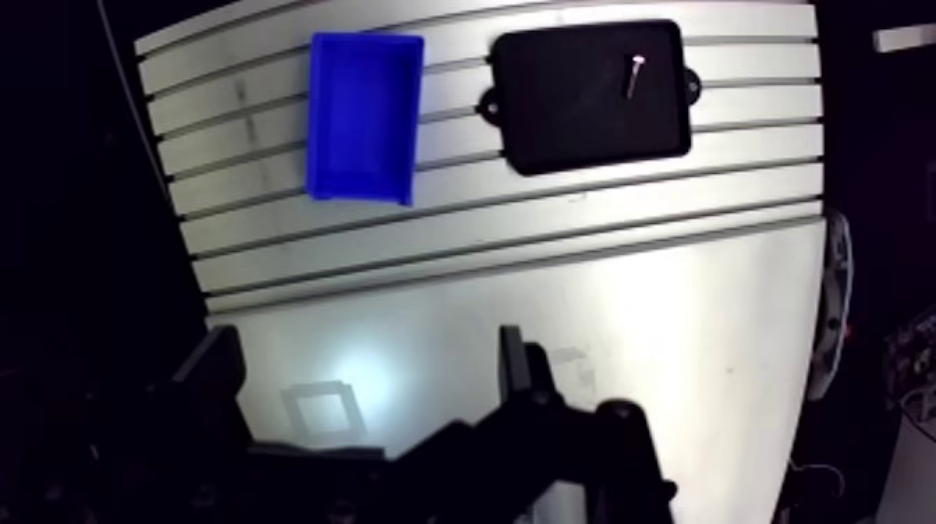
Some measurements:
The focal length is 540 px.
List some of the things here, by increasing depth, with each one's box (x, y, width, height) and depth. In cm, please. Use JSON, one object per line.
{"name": "black plastic tray", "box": [482, 21, 209, 155], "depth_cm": 52.3}
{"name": "blue plastic bin", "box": [306, 33, 117, 172], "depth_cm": 52.7}

